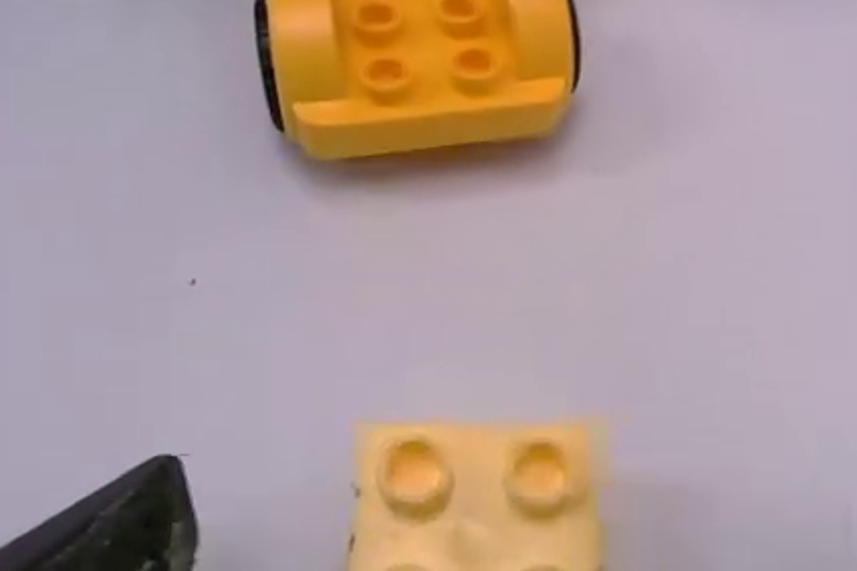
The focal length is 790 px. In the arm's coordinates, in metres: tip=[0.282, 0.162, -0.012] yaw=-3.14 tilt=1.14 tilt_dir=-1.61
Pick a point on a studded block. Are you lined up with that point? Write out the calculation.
Studded block: pixel (476, 549)
Spot straight below the gripper: (530, 513)
Error right in the image ≈ -0.007 m
Error up in the image ≈ -0.004 m
Image right, in the arm's axes = (cos(yaw), sin(yaw)) = (cos(-3.14), sin(-3.14)) = (-1.000, -0.002)
Image up, in the arm's axes = (-sin(yaw), cos(yaw)) = (0.002, -1.000)
Move = error right × image right + error up × image up = -0.007 × (-1.000, -0.002) + (-0.004) × (0.002, -1.000) = (0.007, 0.004) m
Goal = tip + move = (0.282, 0.162) + (0.007, 0.004) = (0.289, 0.166) m
Length of the move = √(0.007² + 0.004²) = 0.008 m
Lined up (within 0.02 m)? 0.008 < 0.02, so yes
